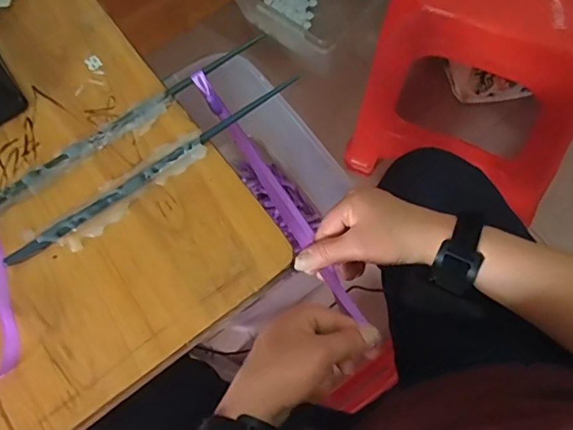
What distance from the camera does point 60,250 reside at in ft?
1.180

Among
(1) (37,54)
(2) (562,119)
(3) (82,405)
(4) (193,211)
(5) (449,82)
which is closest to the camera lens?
(3) (82,405)

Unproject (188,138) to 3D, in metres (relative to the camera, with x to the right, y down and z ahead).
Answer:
(-0.071, -0.056, 0.380)

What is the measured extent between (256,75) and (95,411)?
0.771 metres

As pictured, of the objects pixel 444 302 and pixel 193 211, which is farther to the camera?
pixel 444 302

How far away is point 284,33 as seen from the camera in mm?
1216

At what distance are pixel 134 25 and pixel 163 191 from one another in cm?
104.2

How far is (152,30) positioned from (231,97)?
438 millimetres

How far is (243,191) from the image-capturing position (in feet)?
1.196

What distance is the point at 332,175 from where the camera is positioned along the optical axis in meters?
0.920

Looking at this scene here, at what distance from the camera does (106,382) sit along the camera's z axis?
0.324 metres

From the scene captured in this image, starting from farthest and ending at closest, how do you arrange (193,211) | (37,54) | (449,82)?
1. (449,82)
2. (37,54)
3. (193,211)

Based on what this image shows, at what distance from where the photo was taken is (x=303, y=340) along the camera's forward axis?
1.320 ft

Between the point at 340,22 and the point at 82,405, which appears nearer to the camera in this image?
the point at 82,405

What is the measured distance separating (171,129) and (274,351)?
0.600ft

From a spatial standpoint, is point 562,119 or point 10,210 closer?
point 10,210

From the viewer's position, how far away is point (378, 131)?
0.982 metres

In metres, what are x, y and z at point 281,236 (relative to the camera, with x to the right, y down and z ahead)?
(-0.003, 0.014, 0.349)

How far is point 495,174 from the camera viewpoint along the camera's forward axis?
3.069 feet

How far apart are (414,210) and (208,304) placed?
0.203 metres

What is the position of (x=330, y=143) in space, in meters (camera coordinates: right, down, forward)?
(0.111, -0.181, 1.310)

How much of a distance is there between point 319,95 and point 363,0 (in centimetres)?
26.1

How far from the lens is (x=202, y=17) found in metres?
1.333
